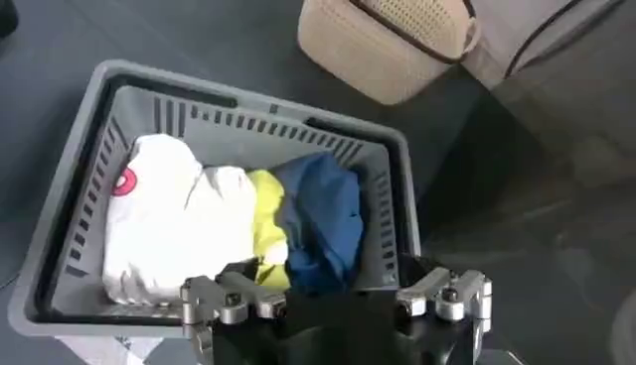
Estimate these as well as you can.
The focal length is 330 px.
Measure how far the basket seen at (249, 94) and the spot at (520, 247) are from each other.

407 millimeters

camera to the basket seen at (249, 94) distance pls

428 millimeters

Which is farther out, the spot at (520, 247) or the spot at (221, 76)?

the spot at (221, 76)

